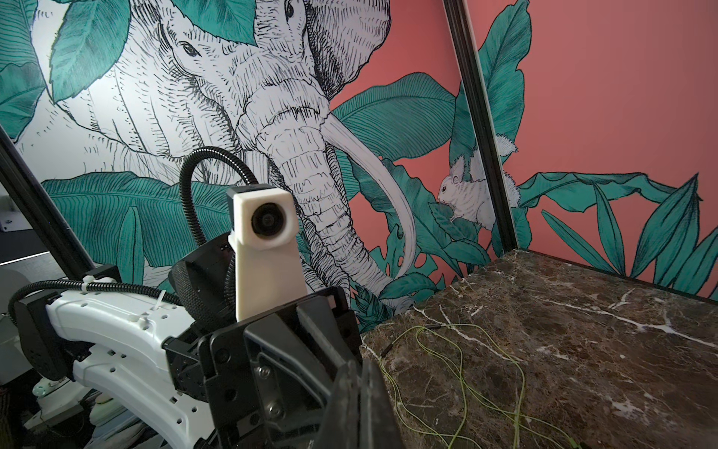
Input: Answer this for the image: the spot at pixel 130,274 closer to the camera than the spot at pixel 152,315?
Output: no
Input: How far from the camera would you say the spot at pixel 423,182 is? Use inches.
Output: 27.2 in
Input: The spot at pixel 130,274 and the spot at pixel 153,85: distance? Use inches.
Output: 14.9 in
Input: In terms of distance to the camera, which is greater: the spot at pixel 153,85 or the spot at pixel 464,217?
Output: the spot at pixel 464,217
